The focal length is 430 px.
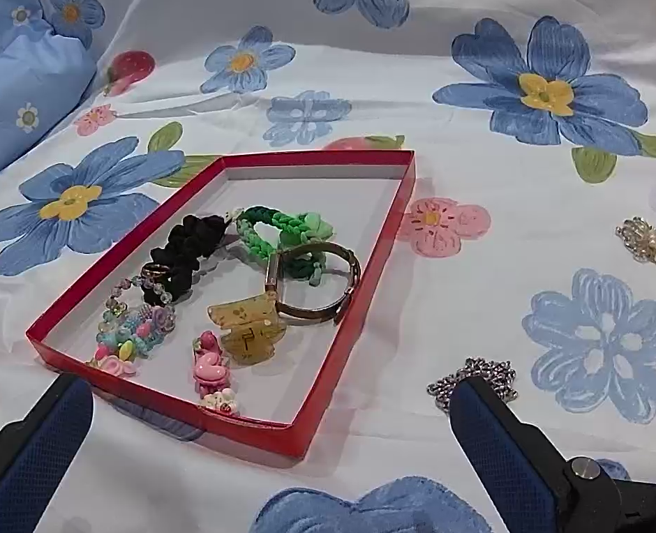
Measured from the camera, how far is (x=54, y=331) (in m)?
0.27

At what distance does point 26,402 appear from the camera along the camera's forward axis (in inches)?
7.18

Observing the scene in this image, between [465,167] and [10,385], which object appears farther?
[465,167]

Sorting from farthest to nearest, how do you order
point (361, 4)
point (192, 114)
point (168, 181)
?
1. point (192, 114)
2. point (361, 4)
3. point (168, 181)

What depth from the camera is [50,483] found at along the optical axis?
74 mm

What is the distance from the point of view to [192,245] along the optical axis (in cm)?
31.2

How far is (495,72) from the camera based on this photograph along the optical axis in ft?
1.61

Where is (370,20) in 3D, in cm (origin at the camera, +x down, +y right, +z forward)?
(-33.2, 6.8, 51.7)

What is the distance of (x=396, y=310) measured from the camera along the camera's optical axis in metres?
0.26

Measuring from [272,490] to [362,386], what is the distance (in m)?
0.08

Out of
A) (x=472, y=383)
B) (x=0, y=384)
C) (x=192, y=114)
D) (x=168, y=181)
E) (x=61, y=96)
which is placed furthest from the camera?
(x=61, y=96)

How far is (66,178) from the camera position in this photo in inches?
19.25

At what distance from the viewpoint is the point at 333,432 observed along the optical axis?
19.2cm

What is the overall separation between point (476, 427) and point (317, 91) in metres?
0.51

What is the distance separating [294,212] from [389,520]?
0.913 feet

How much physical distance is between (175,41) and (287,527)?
27.69 inches

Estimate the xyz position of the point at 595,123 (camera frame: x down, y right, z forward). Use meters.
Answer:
(-0.160, 0.319, 0.412)

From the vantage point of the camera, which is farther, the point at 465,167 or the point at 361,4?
the point at 361,4

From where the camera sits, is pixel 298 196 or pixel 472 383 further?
pixel 298 196

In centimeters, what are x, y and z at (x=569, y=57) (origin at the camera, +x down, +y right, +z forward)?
(-27.4, 33.9, 46.8)

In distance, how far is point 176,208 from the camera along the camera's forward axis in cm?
38.7

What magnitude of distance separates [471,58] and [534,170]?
0.24 meters

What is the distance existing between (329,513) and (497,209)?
26.4 centimetres
